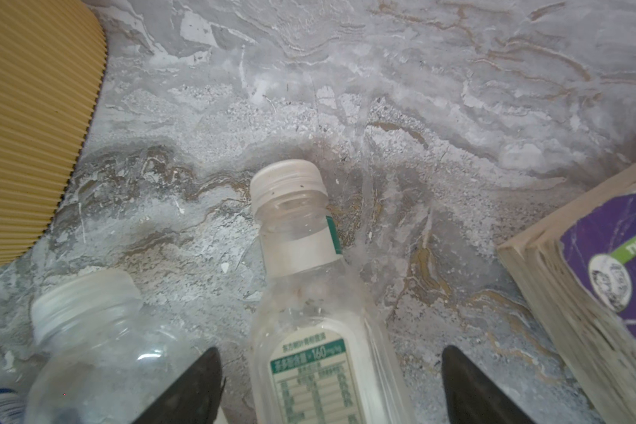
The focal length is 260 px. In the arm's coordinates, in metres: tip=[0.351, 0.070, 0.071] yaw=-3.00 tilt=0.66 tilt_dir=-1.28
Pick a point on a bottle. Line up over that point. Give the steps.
Bottle: pixel (331, 399)
Spot straight below the gripper: (327, 361)
Gap right in the picture ≈ 0.002 m
Gap up in the picture ≈ -0.010 m
Picture right, in the arm's axes = (cos(yaw), sin(yaw)) = (cos(-3.00), sin(-3.00)) = (-0.990, -0.141)
Picture up, in the arm's axes = (-sin(yaw), cos(yaw)) = (0.141, -0.990)
Move = gap right × picture right + gap up × picture up = 0.002 × (-0.990, -0.141) + (-0.010) × (0.141, -0.990) = (-0.003, 0.010) m
Goal = tip + move = (0.351, 0.070) + (-0.003, 0.010) = (0.348, 0.080) m
Distance to move = √((-0.003)² + 0.010²) = 0.010 m
Already lined up (within 0.02 m)? 0.010 < 0.02, so yes
